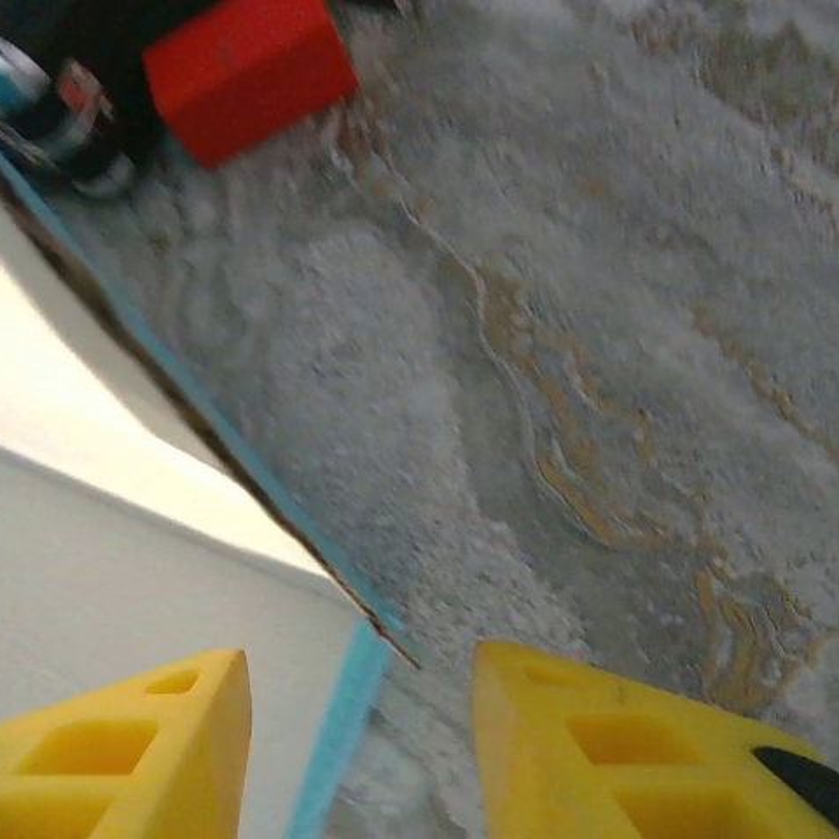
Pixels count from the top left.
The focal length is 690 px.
Which way is the red block at (245, 72) from the fingertips, left or right, and how far in centimeters? -> 3.3 centimetres to the left
Quick one: depth of the red block at (245, 72) in centimeters? -> 20.7 centimetres
